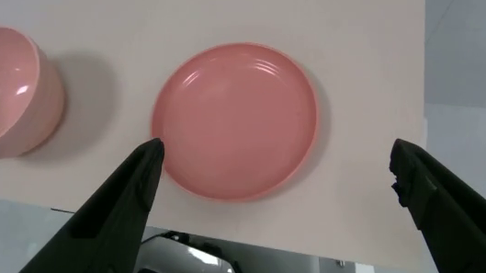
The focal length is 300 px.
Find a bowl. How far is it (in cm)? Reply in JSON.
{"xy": [4, 91], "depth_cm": 35.6}
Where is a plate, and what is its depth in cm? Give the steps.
Pixel: (235, 119)
Opposite edges: (152, 121), (318, 121)
Span in the image = 318 - 152 = 166 px
Physical span ~ 17.1 cm
Distance = focal length * physical span / span in the image = 300 * 17.1 / 166 = 30.9 cm
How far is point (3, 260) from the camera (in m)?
1.200
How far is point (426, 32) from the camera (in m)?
0.732
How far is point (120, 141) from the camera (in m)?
0.336
